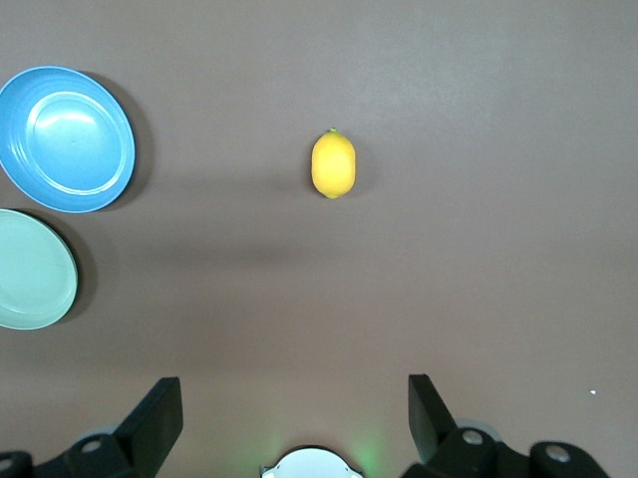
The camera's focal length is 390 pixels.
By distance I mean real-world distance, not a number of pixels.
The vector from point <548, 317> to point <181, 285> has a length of 0.58m.
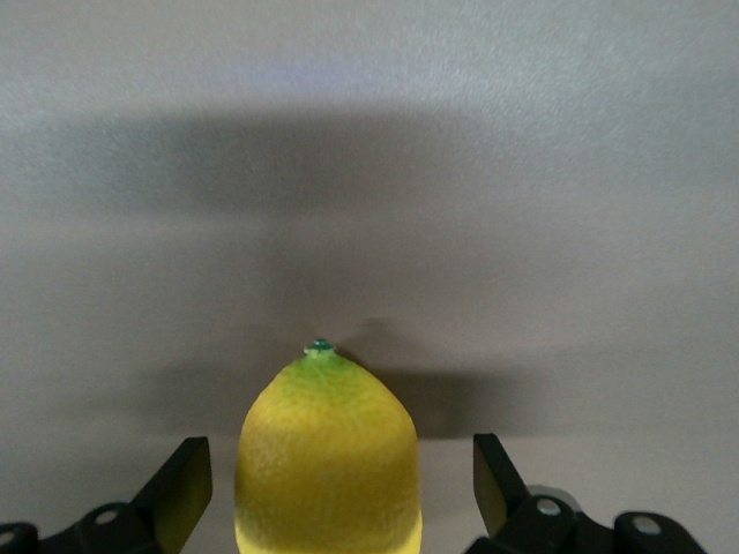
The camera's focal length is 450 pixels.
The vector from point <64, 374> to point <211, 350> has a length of 0.06m.
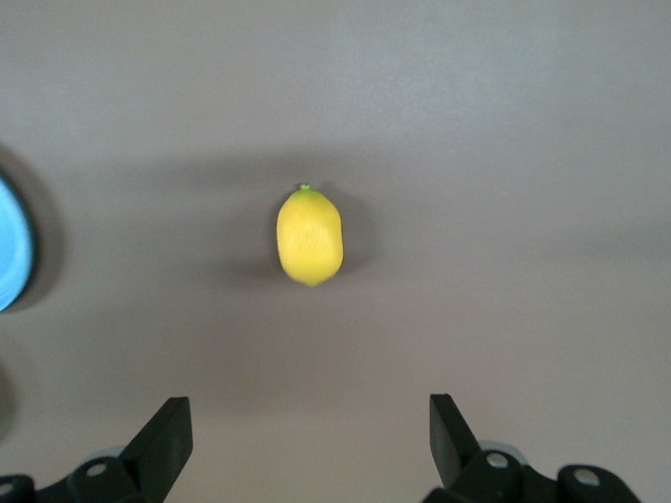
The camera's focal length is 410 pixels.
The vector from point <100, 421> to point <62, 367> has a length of 0.08m.
